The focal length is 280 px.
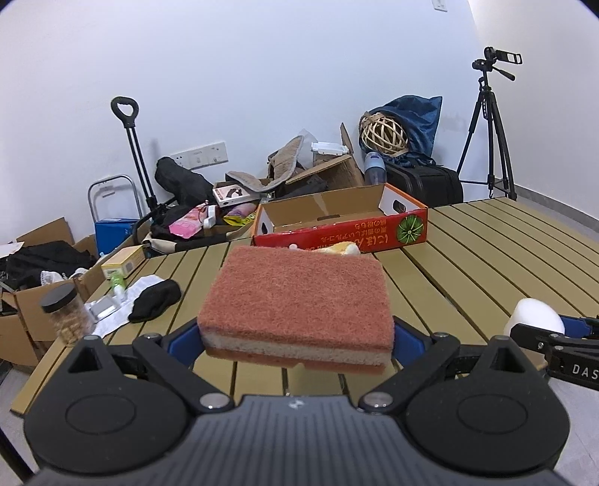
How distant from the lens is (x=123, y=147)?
106.3cm

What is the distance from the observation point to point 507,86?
1.427 m

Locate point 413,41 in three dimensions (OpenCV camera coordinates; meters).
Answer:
(0.560, -1.012, 0.982)

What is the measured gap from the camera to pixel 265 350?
12.3 cm

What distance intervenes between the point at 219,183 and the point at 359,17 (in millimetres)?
1011

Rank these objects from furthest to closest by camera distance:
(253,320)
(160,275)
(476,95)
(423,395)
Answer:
(476,95), (160,275), (253,320), (423,395)

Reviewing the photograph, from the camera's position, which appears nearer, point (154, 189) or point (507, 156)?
point (507, 156)

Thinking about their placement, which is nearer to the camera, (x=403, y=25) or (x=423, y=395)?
(x=423, y=395)

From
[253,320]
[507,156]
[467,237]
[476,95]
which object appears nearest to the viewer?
[253,320]

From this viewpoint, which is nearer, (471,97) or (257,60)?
(257,60)

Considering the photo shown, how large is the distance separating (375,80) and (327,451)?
135.0 centimetres

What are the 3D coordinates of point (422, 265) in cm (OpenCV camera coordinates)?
(21.2, 2.5, 44.4)

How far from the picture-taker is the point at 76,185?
108.5cm

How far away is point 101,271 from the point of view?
711mm

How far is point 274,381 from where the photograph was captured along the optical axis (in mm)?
283

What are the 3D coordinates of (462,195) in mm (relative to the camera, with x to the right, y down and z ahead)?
(615, -205, 900)

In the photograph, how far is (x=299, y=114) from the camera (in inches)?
43.66

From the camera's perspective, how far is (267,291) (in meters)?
0.140

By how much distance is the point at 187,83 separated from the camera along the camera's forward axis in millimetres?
996

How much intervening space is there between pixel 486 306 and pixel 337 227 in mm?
281

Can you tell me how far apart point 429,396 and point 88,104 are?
5.140ft

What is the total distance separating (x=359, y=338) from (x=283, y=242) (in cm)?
38.5

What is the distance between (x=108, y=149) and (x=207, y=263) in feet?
3.219
